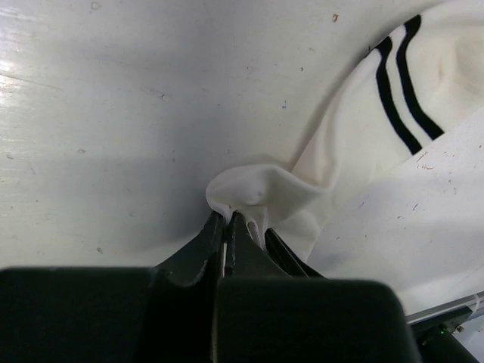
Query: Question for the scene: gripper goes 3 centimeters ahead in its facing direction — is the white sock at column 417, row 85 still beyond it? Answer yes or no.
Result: Yes.
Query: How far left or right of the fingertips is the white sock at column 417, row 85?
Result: Right by 9.4 centimeters.
